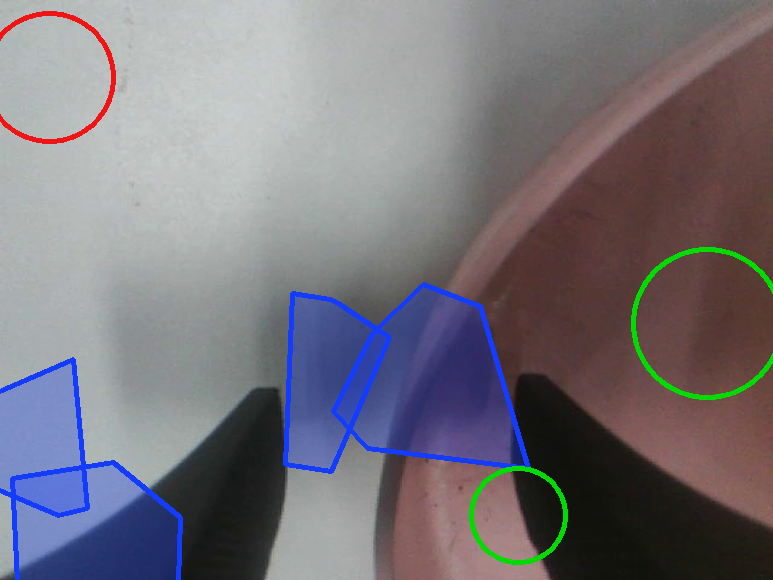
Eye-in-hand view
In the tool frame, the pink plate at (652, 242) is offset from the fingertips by 5.2 cm right, 3.4 cm up and 1.1 cm forward.
